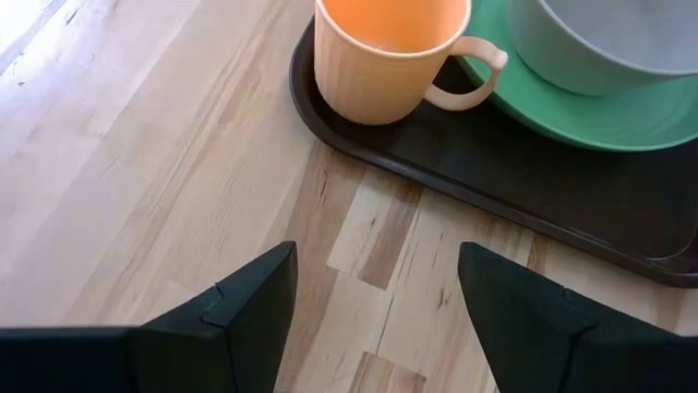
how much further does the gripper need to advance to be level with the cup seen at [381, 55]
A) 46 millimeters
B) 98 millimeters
B) 98 millimeters
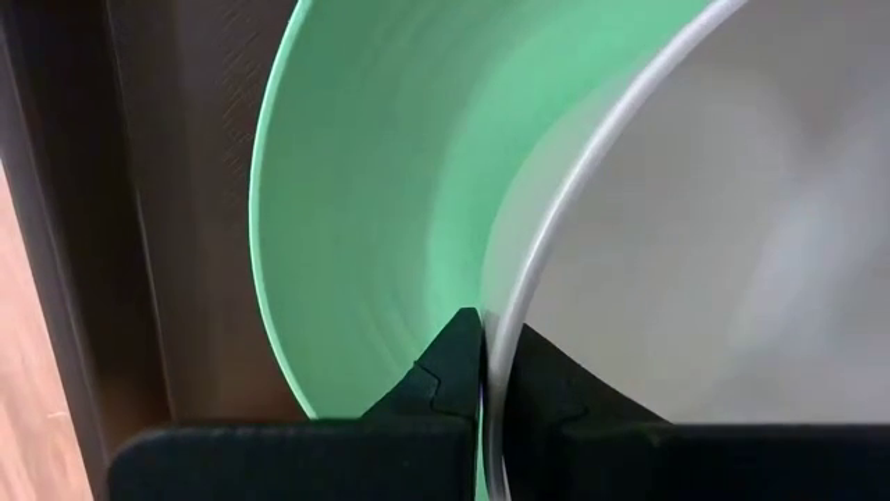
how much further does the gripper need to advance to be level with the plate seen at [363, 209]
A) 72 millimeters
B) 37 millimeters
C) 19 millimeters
B) 37 millimeters
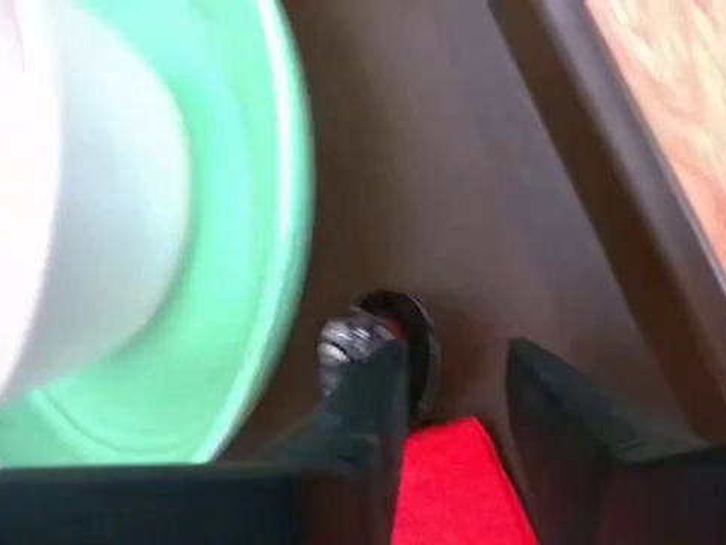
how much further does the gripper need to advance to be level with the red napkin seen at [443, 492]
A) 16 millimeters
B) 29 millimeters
A) 16 millimeters
